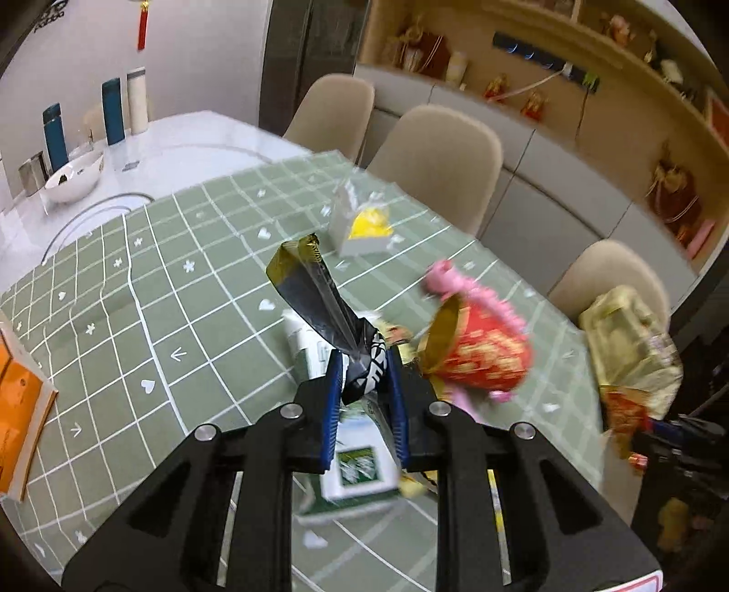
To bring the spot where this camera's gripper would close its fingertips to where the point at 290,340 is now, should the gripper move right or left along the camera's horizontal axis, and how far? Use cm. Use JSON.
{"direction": "left", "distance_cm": 5.8}

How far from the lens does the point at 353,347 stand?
4.52 inches

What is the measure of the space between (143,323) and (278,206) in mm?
241

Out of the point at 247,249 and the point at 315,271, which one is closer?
the point at 315,271

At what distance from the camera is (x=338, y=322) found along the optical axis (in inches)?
4.65

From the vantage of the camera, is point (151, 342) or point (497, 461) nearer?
point (497, 461)

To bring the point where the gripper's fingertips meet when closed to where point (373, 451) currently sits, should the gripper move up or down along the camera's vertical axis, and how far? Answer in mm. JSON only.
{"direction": "down", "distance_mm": 72}

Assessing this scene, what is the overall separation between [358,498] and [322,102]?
4.427ft

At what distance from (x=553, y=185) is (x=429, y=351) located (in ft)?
2.97

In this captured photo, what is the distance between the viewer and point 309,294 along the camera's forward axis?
0.12 meters

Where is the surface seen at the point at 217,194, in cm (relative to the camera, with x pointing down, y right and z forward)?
(-14.8, -22.3, 37.1)

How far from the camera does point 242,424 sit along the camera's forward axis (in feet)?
0.60

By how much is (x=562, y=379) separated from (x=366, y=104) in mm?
1153

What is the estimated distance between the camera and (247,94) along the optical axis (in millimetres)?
1440

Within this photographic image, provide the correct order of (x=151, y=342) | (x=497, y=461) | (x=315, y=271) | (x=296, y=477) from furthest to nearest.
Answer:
(x=151, y=342)
(x=296, y=477)
(x=315, y=271)
(x=497, y=461)

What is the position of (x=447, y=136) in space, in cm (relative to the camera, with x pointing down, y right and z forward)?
(-50.3, 28.0, 78.4)

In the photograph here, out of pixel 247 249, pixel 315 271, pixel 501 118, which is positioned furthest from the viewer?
pixel 501 118

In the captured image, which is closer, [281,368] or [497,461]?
[497,461]

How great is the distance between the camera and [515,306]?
1.100 ft

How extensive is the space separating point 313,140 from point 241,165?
2.704 feet

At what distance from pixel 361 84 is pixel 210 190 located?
0.96m

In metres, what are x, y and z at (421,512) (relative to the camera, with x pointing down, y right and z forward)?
(0.169, 0.045, 0.160)

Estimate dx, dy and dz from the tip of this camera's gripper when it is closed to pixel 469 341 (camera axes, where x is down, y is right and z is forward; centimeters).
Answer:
(0.2, 7.8, 6.1)

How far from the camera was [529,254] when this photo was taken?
3.045ft

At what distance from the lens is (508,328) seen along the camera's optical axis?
0.21m

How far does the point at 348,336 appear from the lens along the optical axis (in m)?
0.12

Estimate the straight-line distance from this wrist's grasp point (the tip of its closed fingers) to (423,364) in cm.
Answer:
9.9
